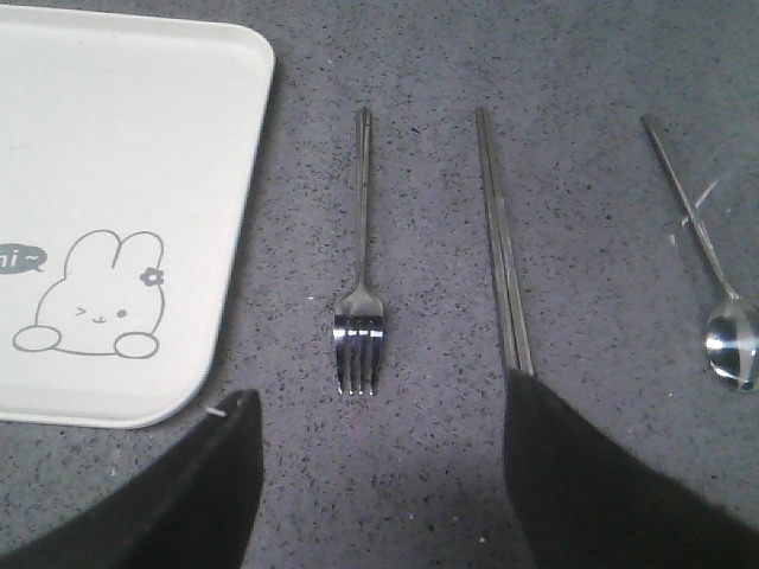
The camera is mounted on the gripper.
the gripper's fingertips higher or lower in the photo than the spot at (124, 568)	higher
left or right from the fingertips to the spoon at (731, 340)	right
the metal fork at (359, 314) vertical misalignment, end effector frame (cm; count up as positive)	-5.3
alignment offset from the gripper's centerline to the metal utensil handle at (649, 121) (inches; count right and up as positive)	[6.7, 1.1]
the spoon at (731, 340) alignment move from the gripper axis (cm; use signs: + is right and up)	[17.2, -6.4]
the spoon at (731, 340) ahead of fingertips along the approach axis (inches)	6.5
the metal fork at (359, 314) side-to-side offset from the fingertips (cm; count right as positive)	-1.2
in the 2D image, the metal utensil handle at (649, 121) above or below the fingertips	above
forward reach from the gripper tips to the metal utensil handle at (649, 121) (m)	0.289
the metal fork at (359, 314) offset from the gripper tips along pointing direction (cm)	17.0
